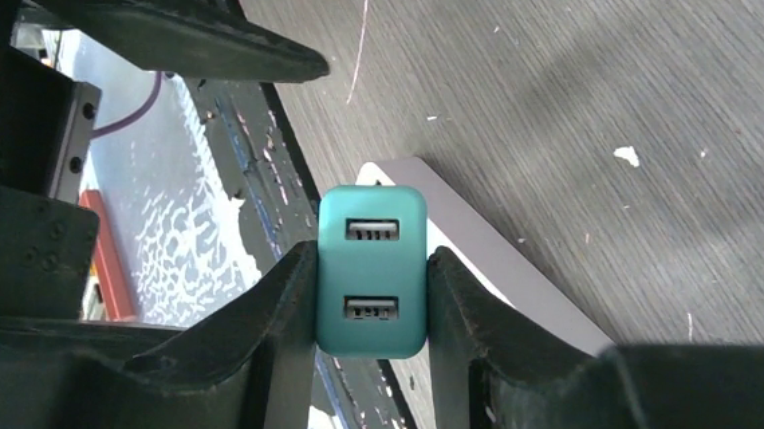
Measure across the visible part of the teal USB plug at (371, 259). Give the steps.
Actual span ≈ 3.9 cm
Opposite edges: (371, 187), (371, 357)
Span in pixels = 357 - 187 = 170 px
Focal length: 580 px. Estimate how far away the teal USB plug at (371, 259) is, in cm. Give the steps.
Depth = focal length × actual span / span in pixels = 580 × 3.9 / 170 = 13.3 cm
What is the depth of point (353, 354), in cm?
13.2
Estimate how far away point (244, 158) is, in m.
0.461
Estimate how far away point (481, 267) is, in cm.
24.2
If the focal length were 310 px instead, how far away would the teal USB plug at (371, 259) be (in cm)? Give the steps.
Depth = focal length × actual span / span in pixels = 310 × 3.9 / 170 = 7.1 cm
